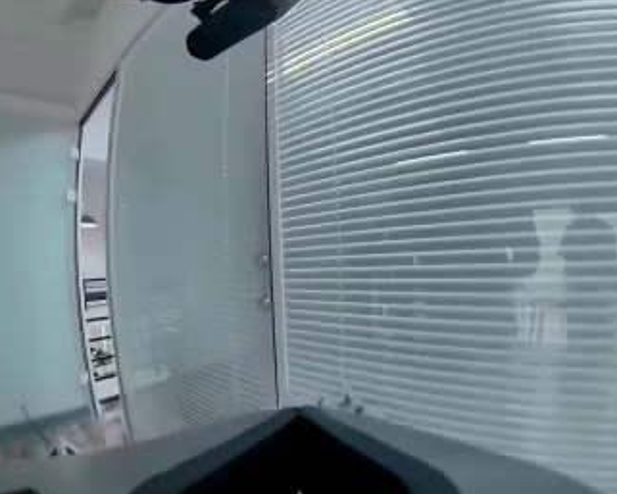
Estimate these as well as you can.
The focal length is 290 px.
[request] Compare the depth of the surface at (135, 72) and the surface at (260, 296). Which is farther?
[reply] surface at (135, 72)
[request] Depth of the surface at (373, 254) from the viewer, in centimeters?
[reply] 51.7
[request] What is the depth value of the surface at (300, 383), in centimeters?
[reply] 60.1
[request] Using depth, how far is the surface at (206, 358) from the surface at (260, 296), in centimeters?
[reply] 31.7
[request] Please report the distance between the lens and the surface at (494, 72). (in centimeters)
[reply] 39.0
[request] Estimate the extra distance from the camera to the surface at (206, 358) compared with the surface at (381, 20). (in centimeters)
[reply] 30.5
